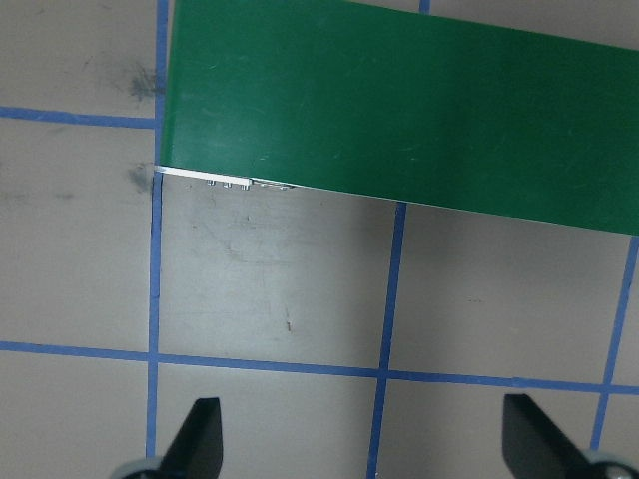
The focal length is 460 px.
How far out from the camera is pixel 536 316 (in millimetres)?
481

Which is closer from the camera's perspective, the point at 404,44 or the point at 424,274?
the point at 404,44

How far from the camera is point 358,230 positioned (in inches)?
18.24

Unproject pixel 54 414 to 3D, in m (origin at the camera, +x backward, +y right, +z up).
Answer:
(-0.489, -0.287, -0.187)

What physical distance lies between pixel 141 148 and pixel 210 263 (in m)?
0.131

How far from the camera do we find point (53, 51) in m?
0.434

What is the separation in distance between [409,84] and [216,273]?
0.847 feet

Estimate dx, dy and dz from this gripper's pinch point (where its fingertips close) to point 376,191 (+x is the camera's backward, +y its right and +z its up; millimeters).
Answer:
(-222, 32, 98)

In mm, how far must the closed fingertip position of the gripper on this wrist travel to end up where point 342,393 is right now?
347

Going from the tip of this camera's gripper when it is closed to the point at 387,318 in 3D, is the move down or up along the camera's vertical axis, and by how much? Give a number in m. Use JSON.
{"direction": "down", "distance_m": 0.025}

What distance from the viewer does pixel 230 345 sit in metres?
0.480

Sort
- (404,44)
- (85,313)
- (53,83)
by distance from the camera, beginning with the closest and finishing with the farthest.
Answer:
(404,44) < (53,83) < (85,313)

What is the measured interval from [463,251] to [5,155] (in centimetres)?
46.2

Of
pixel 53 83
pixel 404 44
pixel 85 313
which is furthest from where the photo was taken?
pixel 85 313

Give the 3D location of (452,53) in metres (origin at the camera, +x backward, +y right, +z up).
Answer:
(-0.373, 0.104, 0.150)

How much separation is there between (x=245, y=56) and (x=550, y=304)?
1.259ft

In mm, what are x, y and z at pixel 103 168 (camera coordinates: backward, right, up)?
(-451, -215, 69)

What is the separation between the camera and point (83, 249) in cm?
46.2

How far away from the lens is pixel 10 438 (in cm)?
49.3

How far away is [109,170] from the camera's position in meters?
0.451

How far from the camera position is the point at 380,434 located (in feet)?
1.636

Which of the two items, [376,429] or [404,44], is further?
[376,429]

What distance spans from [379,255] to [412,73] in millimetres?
179

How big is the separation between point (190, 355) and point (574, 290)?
15.93 inches

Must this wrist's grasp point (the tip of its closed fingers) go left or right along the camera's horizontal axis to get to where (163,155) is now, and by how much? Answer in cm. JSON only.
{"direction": "left", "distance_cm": 14.3}

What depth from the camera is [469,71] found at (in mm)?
375

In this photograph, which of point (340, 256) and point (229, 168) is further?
point (340, 256)
